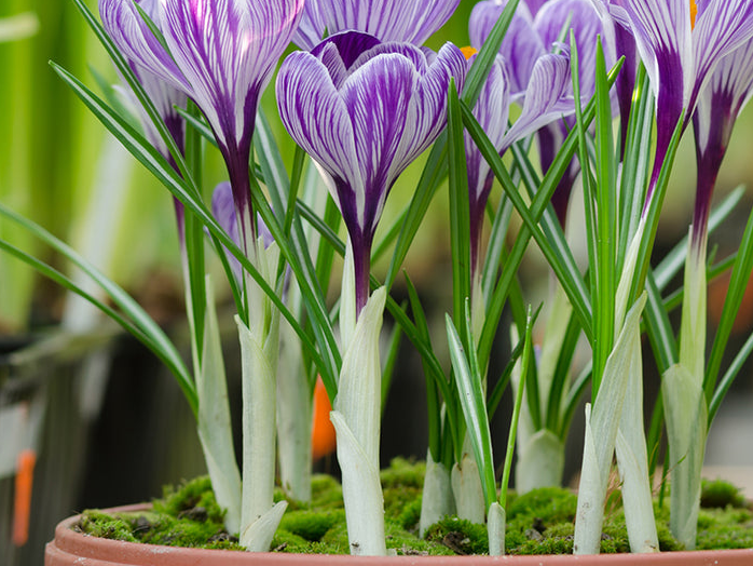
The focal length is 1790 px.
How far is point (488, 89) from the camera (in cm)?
36.0
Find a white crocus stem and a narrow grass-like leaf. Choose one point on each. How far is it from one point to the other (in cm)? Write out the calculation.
White crocus stem: at (299, 374), depth ≈ 38.9 cm
Narrow grass-like leaf: at (115, 293), depth ≈ 40.1 cm
Difference in the image plane ≈ 4.4 cm
Depth difference = 40.1 - 38.9 = 1.2 cm
Straight-line distance = √(difference in the image plane² + depth difference²) = √(4.4² + 1.2²) = 4.6 cm
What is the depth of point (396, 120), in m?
0.327
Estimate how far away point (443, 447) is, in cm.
36.8
